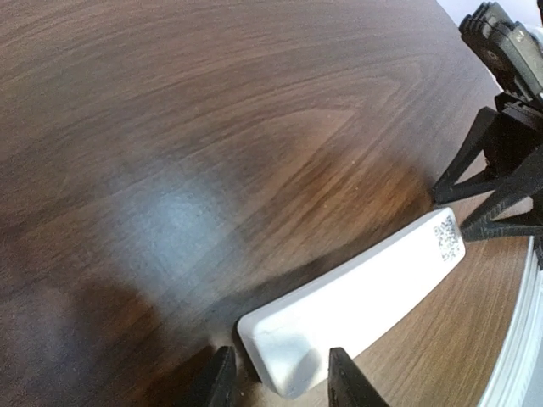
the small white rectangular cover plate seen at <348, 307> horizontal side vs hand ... right
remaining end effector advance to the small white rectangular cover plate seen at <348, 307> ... 2.1 cm
